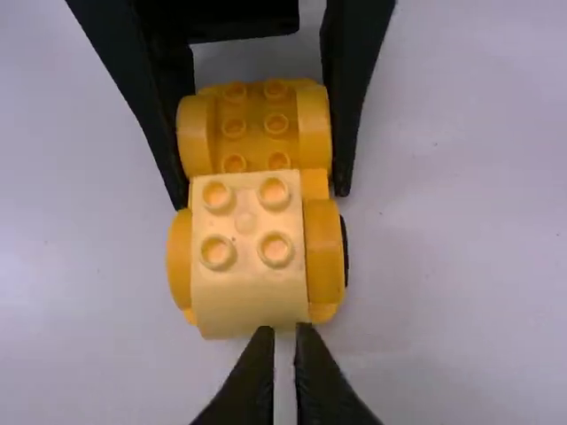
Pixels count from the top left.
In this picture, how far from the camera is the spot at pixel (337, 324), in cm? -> Estimated at 12.9 cm.
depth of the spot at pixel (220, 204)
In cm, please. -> That's 9.8 cm.
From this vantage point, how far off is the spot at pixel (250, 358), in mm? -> Roughly 72 mm.
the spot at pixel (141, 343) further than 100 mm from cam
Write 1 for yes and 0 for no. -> 1
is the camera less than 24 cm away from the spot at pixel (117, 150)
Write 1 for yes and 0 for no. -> 1
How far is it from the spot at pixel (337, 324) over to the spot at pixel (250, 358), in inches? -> That's roughly 2.5 in.
